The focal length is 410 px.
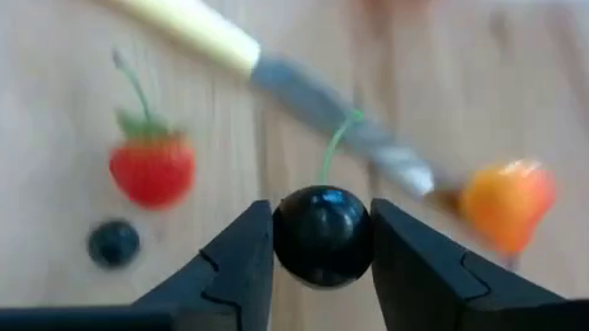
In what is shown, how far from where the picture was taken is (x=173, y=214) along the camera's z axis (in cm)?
14.0

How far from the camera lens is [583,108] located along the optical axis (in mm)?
204

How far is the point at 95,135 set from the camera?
140mm

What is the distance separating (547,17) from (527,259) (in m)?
0.131

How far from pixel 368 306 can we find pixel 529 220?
0.065 m

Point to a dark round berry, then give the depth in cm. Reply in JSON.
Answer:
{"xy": [321, 233], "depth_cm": 9.4}

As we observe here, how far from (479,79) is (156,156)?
14.9 centimetres

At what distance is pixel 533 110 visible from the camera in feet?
0.640

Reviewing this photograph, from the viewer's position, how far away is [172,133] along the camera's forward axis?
132 millimetres

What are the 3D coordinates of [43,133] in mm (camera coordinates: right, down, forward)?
(-84, -11, 135)

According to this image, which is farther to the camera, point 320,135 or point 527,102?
point 527,102

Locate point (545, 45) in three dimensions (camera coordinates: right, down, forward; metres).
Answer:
(0.128, -0.062, 0.209)

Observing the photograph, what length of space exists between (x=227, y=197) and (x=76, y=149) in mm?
53

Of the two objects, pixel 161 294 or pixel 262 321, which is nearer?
pixel 161 294

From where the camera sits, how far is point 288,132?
159 millimetres

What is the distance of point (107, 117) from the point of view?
0.467 feet

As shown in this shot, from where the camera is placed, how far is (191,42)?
6.01 inches
